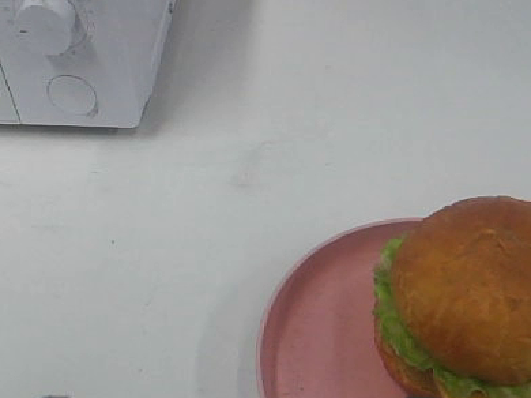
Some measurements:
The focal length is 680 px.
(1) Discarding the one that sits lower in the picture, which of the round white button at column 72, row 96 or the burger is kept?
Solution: the round white button
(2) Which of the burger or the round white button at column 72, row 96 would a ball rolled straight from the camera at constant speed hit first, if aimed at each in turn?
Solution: the burger
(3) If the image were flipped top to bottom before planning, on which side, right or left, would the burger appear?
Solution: right
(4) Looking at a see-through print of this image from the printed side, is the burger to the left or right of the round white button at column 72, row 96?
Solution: right
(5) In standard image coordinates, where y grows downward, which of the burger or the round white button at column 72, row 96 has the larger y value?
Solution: the burger
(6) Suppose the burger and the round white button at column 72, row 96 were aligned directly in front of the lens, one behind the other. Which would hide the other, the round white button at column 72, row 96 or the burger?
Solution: the burger
